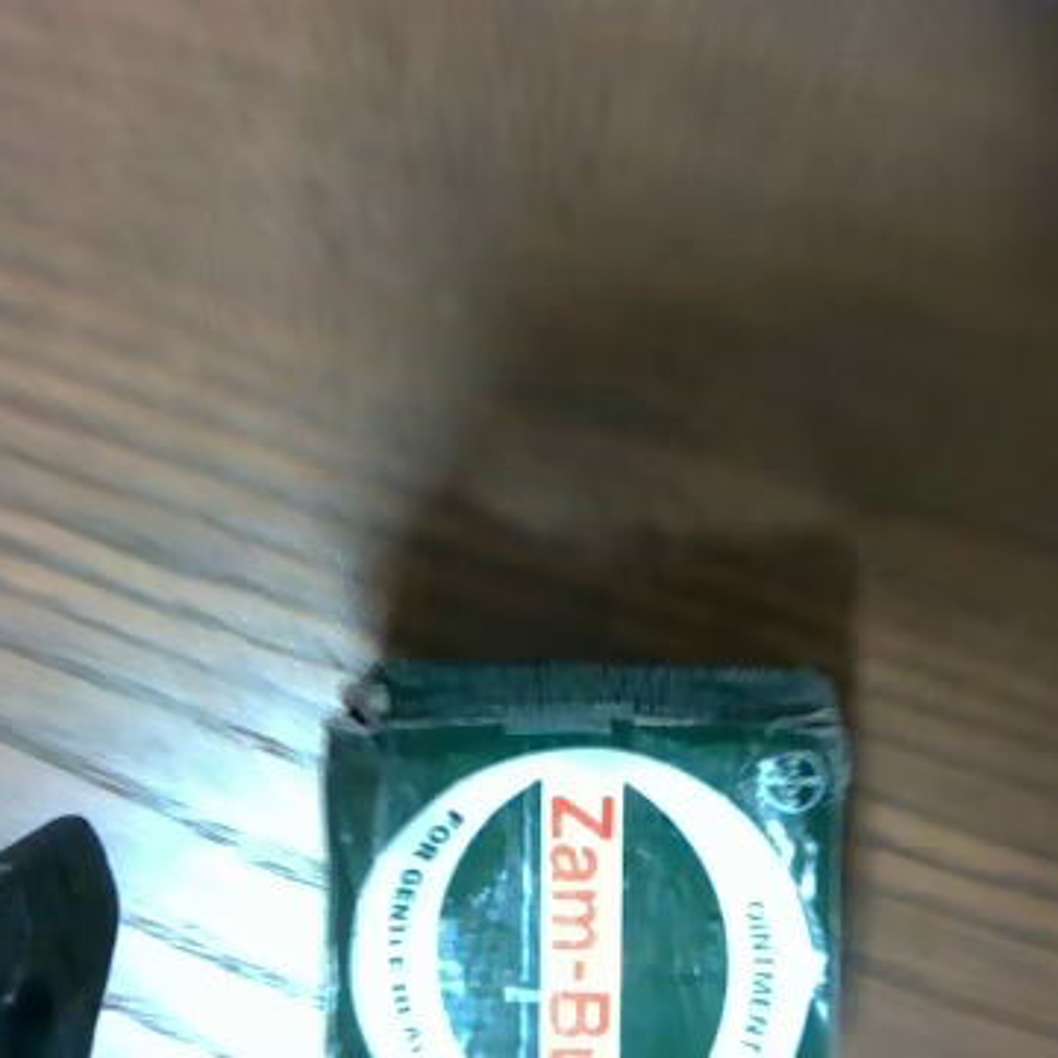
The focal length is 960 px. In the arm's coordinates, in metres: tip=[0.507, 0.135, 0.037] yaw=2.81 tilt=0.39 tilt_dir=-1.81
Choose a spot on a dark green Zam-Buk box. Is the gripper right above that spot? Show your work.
Dark green Zam-Buk box: at (586, 809)
Where the gripper would land: (572, 816)
Error right in the image ≈ 0.002 m
Error up in the image ≈ 0.001 m
Image right, in the arm's axes = (cos(yaw), sin(yaw)) = (cos(2.81), sin(2.81)) = (-0.946, 0.326)
Image up, in the arm's axes = (-sin(yaw), cos(yaw)) = (-0.326, -0.946)
Move = error right × image right + error up × image up = 0.002 × (-0.946, 0.326) + 0.001 × (-0.326, -0.946) = (-0.002, 0.000) m
New position = tip + move = (0.507, 0.135) + (-0.002, 0.000) = (0.505, 0.135) m
Distance to move = √((-0.002)² + 0.000²) = 0.002 m
Lined up (within 0.02 m)? 0.002 < 0.02, so yes
